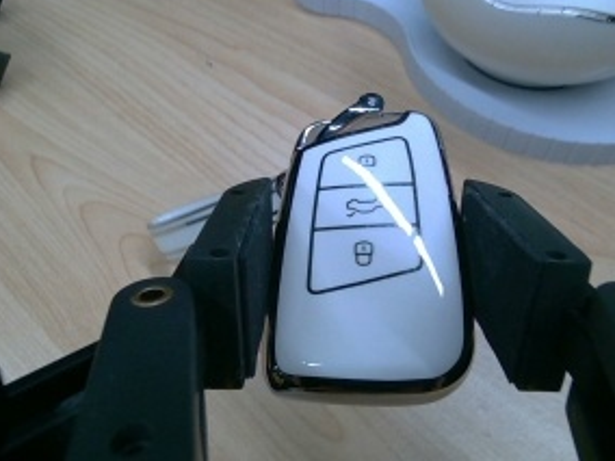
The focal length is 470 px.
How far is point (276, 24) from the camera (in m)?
0.30
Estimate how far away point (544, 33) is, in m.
0.19
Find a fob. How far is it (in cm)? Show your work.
Position in the image: (369, 304)
Opposite edges: (276, 247), (458, 247)
Apparent span = 458 - 276 = 182 px
True span: about 3.6 cm
Depth = focal length * true span / apparent span = 470 * 3.6 / 182 = 9.3 cm
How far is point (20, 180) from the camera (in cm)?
22.9
